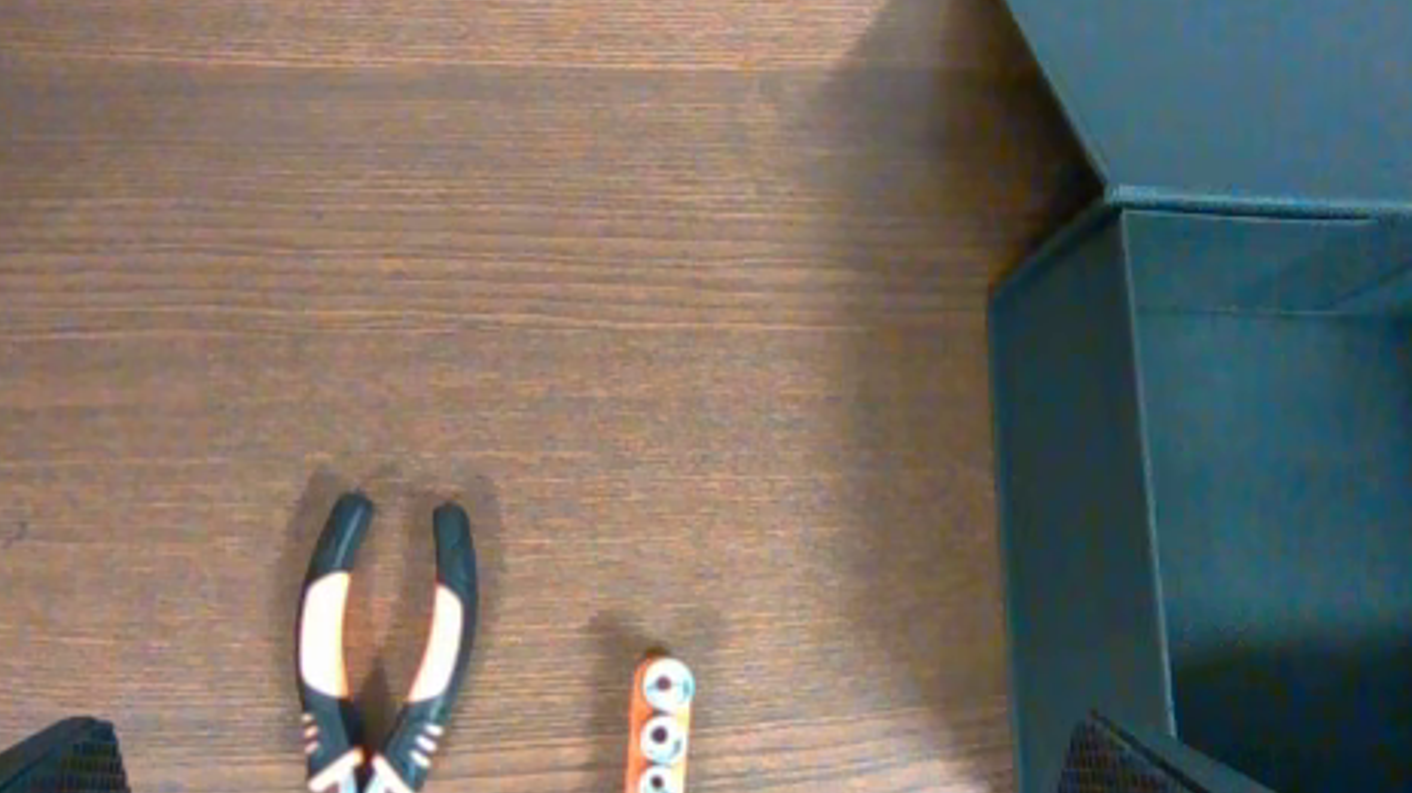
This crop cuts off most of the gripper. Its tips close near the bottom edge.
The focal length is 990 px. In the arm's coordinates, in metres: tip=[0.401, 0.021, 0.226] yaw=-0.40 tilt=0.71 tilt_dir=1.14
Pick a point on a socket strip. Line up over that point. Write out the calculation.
Socket strip: pixel (663, 678)
Spot straight below the gripper: (574, 697)
Offset right in the image ≈ 0.027 m
Offset up in the image ≈ 0.007 m
Image right, in the arm's axes = (cos(yaw), sin(yaw)) = (cos(-0.40), sin(-0.40)) = (0.921, -0.389)
Image up, in the arm's axes = (-sin(yaw), cos(yaw)) = (0.389, 0.921)
Move = offset right × image right + offset up × image up = 0.027 × (0.921, -0.389) + 0.007 × (0.389, 0.921) = (0.028, -0.004) m
New position = tip + move = (0.401, 0.021) + (0.028, -0.004) = (0.429, 0.017) m
Distance to move = √(0.028² + (-0.004)²) = 0.028 m
Lined up to begin with (within 0.02 m)? 0.028 ≥ 0.02, so no
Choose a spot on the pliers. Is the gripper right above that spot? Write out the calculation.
Pliers: pixel (385, 776)
Spot straight below the gripper: (574, 697)
Offset right in the image ≈ -0.057 m
Offset up in the image ≈ -0.023 m
Image right, in the arm's axes = (cos(yaw), sin(yaw)) = (cos(-0.40), sin(-0.40)) = (0.921, -0.389)
Image up, in the arm's axes = (-sin(yaw), cos(yaw)) = (0.389, 0.921)
Move = offset right × image right + offset up × image up = -0.057 × (0.921, -0.389) + (-0.023) × (0.389, 0.921) = (-0.061, 0.001) m
New position = tip + move = (0.401, 0.021) + (-0.061, 0.001) = (0.340, 0.022) m
Distance to move = √((-0.061)² + 0.001²) = 0.061 m
Lined up (within 0.02 m)? 0.061 ≥ 0.02, so no
